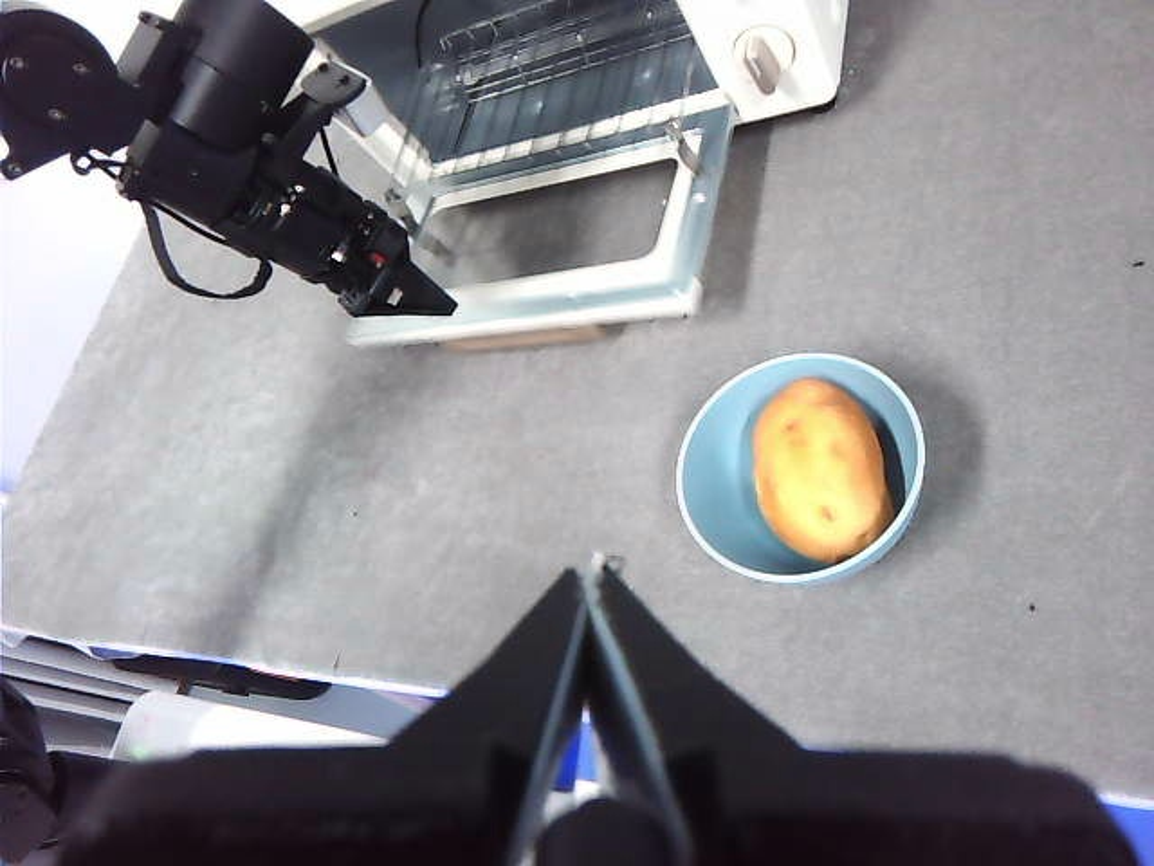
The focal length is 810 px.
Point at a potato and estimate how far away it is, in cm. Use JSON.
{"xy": [819, 473], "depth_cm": 38.2}
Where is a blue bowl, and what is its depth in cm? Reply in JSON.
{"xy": [714, 460], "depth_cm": 44.0}
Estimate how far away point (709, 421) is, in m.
0.433
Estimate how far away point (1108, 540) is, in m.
0.365
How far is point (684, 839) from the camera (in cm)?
6.9
